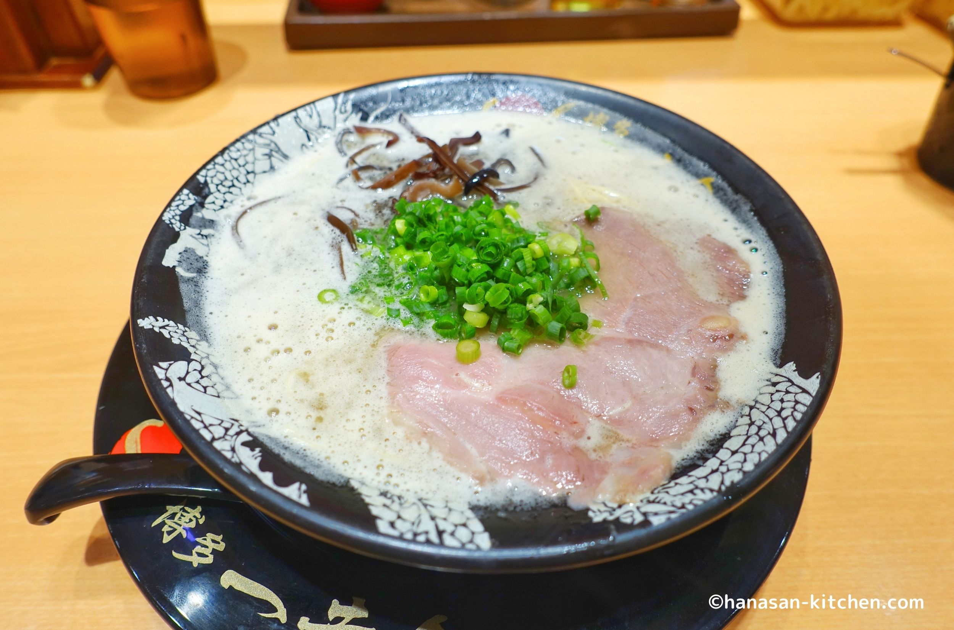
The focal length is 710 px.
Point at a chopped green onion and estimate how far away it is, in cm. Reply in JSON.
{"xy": [474, 274], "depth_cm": 23.2}
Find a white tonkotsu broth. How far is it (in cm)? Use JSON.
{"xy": [340, 341], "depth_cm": 22.8}
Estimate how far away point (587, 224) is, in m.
0.27
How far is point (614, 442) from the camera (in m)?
0.20
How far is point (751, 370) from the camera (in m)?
0.22
